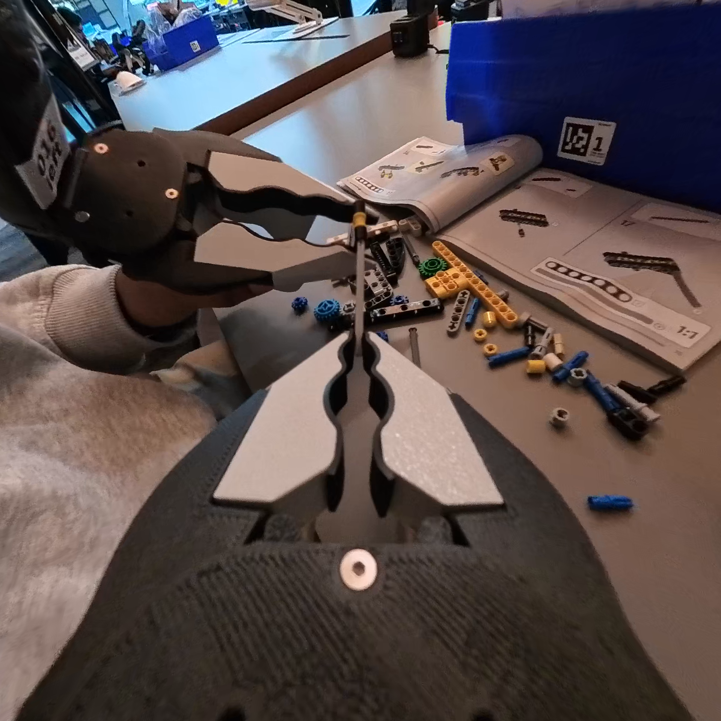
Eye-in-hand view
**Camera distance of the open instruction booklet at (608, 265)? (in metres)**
Estimated at 0.198 m.

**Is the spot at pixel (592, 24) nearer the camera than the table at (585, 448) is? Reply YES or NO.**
NO.

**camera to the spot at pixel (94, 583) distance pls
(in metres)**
About 0.116 m from the camera.

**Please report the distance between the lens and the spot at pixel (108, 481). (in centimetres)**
The spot at pixel (108, 481) sits about 14.5 cm away.

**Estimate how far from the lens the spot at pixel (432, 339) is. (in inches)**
That's 8.1 in.

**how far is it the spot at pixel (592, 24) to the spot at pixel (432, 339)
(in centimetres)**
My estimate is 22.5 cm.

